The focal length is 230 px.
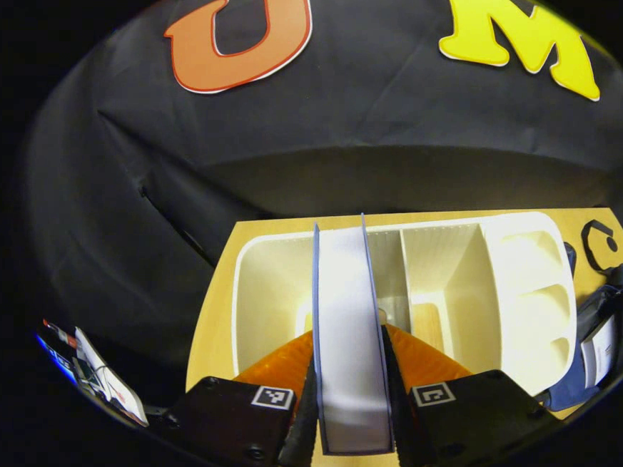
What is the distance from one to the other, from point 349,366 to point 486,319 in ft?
0.571

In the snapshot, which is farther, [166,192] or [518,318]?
[166,192]

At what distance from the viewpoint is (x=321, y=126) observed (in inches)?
12.69

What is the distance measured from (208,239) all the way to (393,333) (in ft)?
2.216

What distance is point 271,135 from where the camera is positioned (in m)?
0.349

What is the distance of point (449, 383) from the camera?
0.054m

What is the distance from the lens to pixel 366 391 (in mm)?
84

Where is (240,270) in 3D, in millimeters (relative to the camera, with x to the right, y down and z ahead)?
(-73, 41, 217)

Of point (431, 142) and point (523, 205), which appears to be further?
point (523, 205)

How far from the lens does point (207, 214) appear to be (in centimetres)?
58.9

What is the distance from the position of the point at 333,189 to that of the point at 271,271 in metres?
0.231

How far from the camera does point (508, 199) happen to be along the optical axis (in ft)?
1.085

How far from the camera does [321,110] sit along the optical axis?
0.302 metres

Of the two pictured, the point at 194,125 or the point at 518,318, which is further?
the point at 194,125

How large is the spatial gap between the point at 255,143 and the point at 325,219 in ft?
0.765

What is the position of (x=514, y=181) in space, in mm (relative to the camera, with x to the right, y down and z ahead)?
(377, -116, 287)

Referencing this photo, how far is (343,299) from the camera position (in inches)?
4.92

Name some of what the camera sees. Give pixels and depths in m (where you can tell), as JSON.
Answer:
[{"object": "book", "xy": [346, 286], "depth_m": 0.129}, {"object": "blue schoolbag", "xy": [595, 316]}, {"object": "white bookshelf", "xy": [527, 294], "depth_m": 0.135}]
